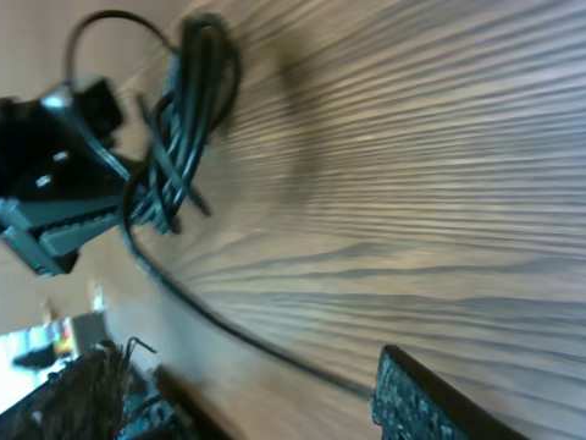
1. What's the depth of pixel 338,216 in this frame in cm? Tell me briefly.
Around 19.7 cm.
2. What's the depth of pixel 204,216 in this frame in cm? Tell me briefly.
Around 31.9 cm.
3. What's the depth of pixel 364,209 in this frame in cm? Tell me briefly.
Around 18.3 cm.
4. What's the depth of pixel 517,234 in this frame in cm? Tell me briefly.
Around 13.4 cm.
5. What's the depth of pixel 11,139 in this frame in cm? Tell me briefly.
Around 21.0 cm.
6. What's the depth of pixel 232,230 in this frame in cm? Tell me briefly.
Around 28.7 cm.
7. Find the real distance, not the image one, between pixel 204,216 and pixel 338,216. Use cm. Tell me briefly.
Just about 15.5 cm.
